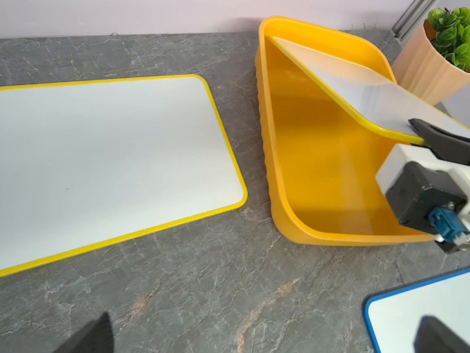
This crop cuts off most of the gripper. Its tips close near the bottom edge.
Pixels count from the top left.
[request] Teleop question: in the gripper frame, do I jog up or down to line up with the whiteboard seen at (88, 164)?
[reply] Move the gripper down.
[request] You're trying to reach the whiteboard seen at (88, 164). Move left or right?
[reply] The answer is left.
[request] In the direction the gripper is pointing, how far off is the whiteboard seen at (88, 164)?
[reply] Around 0.26 meters forward.
